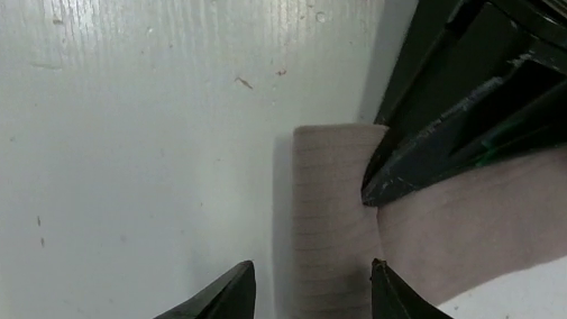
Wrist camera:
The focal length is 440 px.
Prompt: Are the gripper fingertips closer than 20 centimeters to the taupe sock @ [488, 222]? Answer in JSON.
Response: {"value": true}

